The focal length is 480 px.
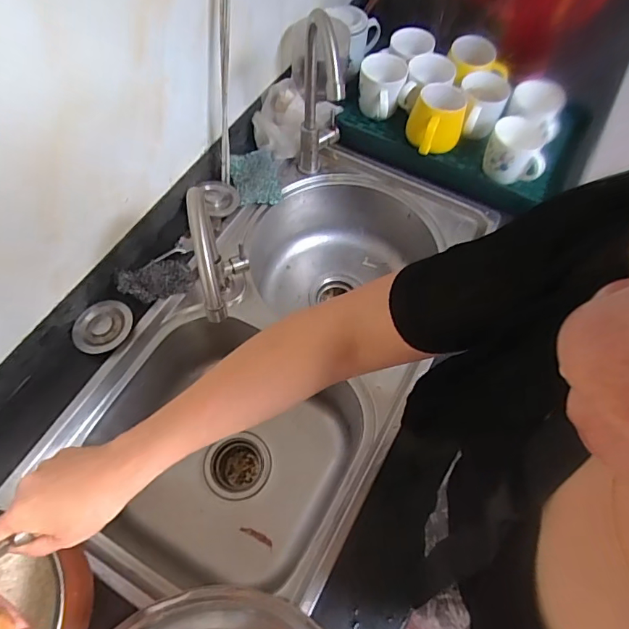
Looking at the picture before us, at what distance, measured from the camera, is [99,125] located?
0.594 meters

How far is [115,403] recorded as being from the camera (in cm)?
68.0

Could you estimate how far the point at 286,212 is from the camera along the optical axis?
878 mm

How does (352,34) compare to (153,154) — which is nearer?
(153,154)

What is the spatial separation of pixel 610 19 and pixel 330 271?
965 mm

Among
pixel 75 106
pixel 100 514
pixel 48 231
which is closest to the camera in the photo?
pixel 100 514

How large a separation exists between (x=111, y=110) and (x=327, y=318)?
43.1 cm

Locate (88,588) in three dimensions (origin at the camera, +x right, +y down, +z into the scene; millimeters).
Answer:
(-251, 304, 526)

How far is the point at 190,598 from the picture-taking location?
54.0cm

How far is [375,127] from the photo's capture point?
34.69 inches

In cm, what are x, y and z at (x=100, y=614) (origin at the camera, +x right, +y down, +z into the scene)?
(-24.9, 34.8, 55.2)

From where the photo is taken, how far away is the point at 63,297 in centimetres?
65.8

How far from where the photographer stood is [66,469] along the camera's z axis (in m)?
0.372

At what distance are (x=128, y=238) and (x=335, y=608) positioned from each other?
576 millimetres

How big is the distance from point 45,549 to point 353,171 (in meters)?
0.721

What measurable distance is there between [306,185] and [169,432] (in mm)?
595

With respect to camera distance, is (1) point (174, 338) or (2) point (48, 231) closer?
(2) point (48, 231)

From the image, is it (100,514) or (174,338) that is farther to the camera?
(174,338)

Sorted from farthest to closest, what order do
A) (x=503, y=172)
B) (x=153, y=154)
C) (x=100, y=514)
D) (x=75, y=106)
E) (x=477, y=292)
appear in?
(x=503, y=172) → (x=153, y=154) → (x=75, y=106) → (x=100, y=514) → (x=477, y=292)

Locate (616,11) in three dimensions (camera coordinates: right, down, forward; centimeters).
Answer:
(73.5, -73.9, 115.7)

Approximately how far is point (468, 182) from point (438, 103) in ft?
0.463

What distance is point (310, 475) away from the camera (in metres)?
0.854

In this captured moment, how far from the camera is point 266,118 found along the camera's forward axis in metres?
0.851
